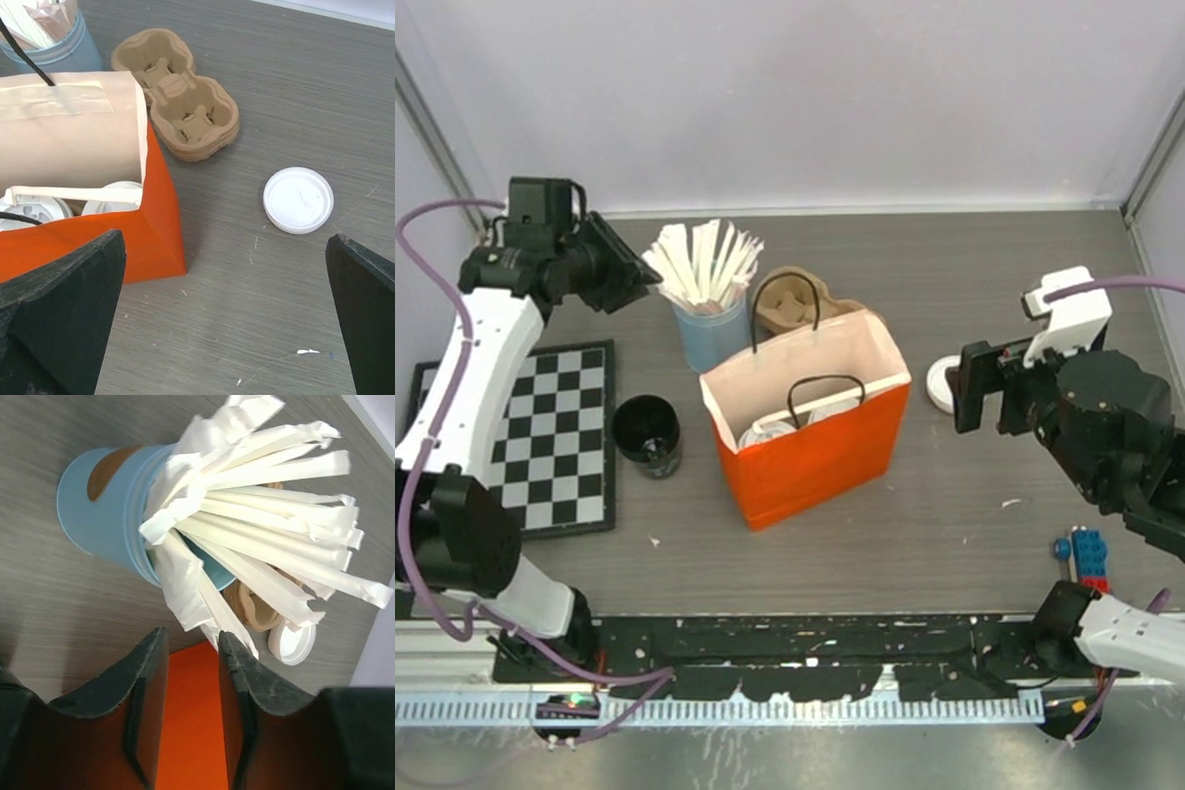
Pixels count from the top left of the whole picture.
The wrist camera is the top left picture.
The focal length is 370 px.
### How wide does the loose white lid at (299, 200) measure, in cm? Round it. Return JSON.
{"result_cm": 10}

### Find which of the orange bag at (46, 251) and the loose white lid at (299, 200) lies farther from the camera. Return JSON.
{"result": "loose white lid"}

